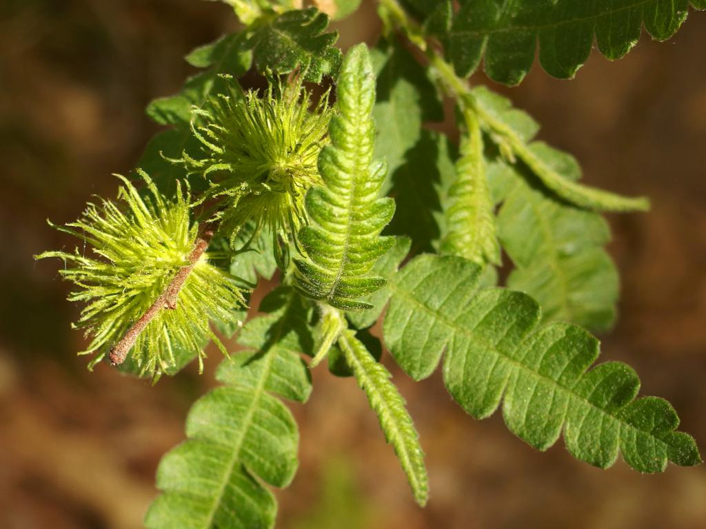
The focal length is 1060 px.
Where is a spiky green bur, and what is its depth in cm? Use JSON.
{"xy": [144, 277], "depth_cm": 12.2}
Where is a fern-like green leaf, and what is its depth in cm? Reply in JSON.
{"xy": [526, 368], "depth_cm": 13.0}
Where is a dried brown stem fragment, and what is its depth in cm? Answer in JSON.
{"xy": [159, 302], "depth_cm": 12.0}
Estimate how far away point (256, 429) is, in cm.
14.0
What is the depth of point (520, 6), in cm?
13.6
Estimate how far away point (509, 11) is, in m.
0.138
